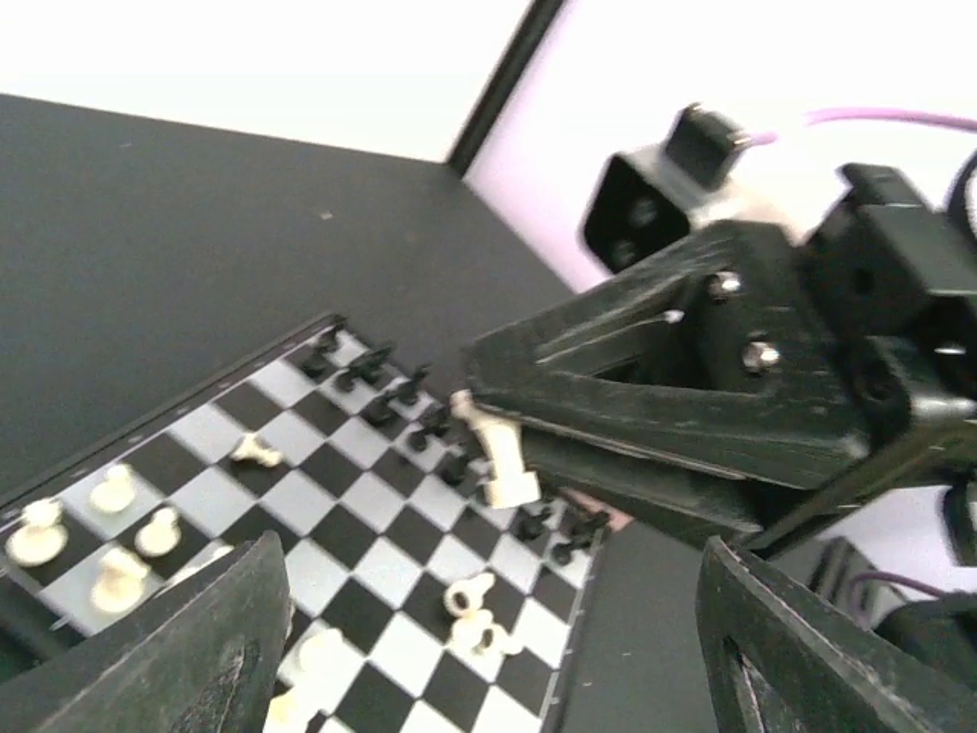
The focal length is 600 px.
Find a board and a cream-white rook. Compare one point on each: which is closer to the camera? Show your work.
Board: pixel (377, 535), depth ≈ 34.0 cm
Cream-white rook: pixel (513, 487), depth ≈ 13.4 cm
Comparison: 13.4 < 34.0
Closer to the camera: cream-white rook
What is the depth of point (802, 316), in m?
0.129
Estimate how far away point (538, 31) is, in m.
0.805
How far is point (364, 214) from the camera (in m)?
0.642
